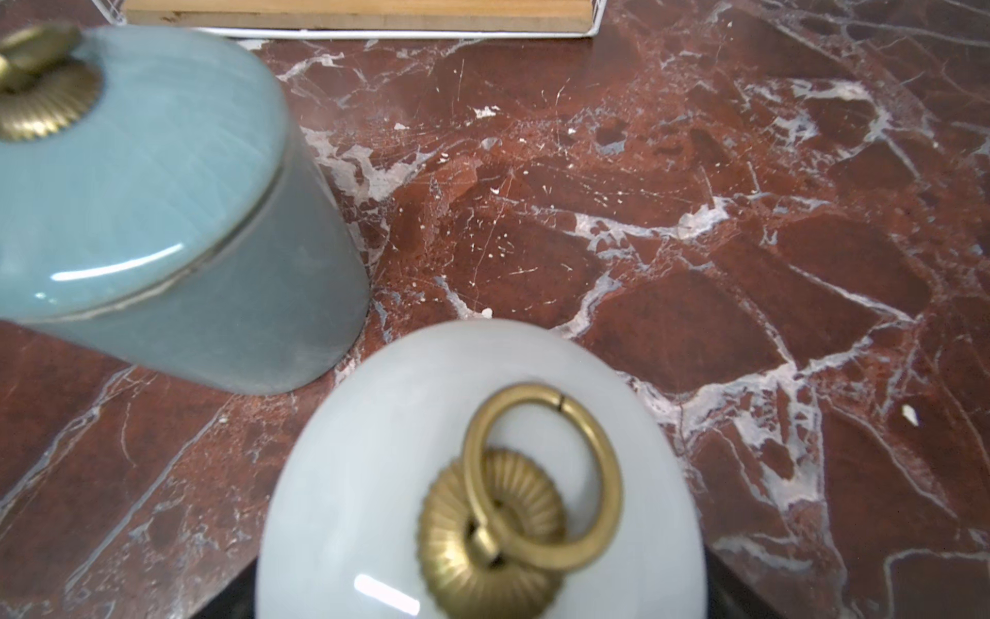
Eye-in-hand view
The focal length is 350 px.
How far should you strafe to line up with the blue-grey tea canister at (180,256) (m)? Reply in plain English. The sideways correction needed to align the end effector with the blue-grey tea canister at (180,256) is 0.060 m left.
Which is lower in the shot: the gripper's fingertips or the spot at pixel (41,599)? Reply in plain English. The spot at pixel (41,599) is lower in the shot.
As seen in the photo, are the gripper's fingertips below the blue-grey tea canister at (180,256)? Yes.
